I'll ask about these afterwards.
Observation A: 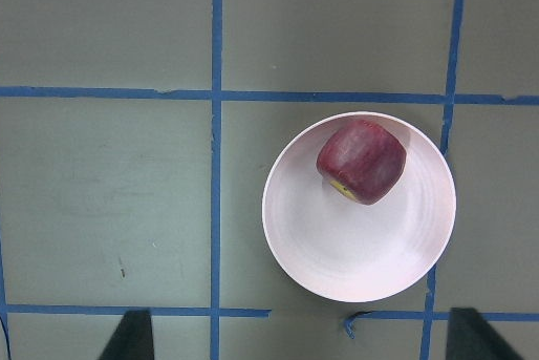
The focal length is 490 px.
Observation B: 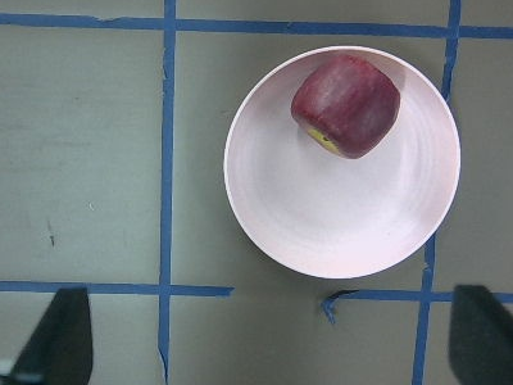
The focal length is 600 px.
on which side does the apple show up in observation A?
right
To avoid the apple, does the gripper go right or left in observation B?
left
